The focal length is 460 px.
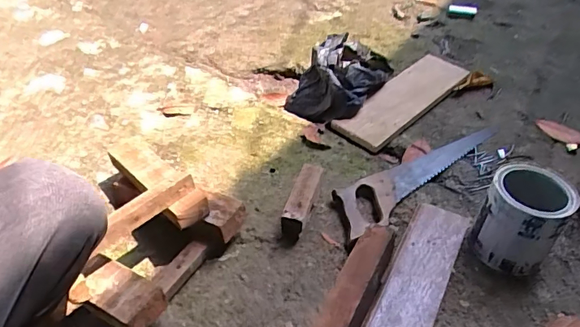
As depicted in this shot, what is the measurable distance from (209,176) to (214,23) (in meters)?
0.579

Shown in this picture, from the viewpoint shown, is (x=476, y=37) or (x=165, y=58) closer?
(x=165, y=58)

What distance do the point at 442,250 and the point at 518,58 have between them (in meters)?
0.684

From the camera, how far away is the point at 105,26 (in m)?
1.235

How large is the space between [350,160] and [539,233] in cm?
34.7

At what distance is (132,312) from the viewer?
56.4 cm

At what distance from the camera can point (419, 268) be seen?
680 mm

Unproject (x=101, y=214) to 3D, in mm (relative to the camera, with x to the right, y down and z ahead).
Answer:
(-180, 49, 444)

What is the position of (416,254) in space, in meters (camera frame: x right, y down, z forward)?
(0.190, 0.136, 0.698)

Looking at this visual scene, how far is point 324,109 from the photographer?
37.44 inches

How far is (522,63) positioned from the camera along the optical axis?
1141 millimetres

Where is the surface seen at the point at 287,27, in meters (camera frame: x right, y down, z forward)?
(-0.006, -0.371, 1.267)

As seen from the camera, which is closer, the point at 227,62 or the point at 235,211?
the point at 235,211

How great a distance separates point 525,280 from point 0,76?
1106mm

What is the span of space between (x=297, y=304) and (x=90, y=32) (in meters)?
0.933

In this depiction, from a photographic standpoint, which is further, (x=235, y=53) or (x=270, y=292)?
(x=235, y=53)

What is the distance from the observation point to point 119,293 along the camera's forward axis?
586mm

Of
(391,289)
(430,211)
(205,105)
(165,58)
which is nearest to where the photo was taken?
(391,289)

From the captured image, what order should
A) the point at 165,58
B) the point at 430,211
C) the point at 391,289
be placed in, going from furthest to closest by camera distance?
the point at 165,58 → the point at 430,211 → the point at 391,289

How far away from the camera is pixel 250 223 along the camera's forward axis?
2.449 ft

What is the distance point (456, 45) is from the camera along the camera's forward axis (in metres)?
1.227

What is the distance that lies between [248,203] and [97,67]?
1.902ft

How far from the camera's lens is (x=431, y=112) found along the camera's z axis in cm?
98.8
